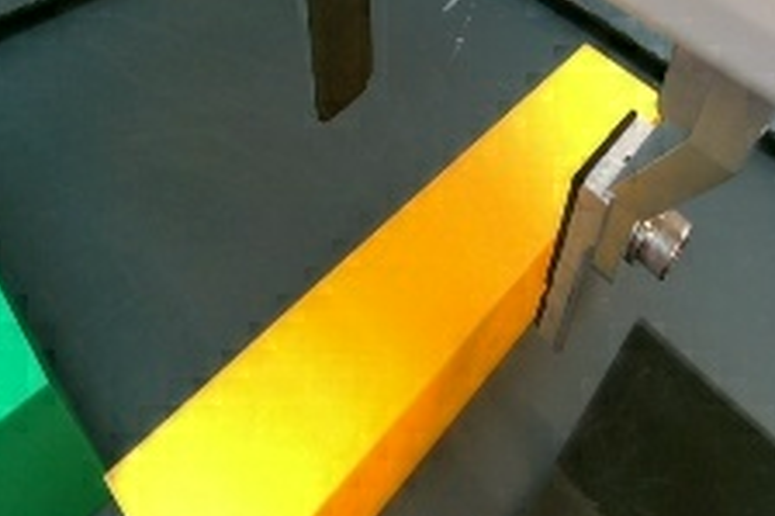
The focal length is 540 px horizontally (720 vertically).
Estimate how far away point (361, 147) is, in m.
0.231
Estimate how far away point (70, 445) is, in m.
0.132
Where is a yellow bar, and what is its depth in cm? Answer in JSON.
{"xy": [247, 500], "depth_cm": 11.8}
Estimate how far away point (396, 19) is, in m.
0.279
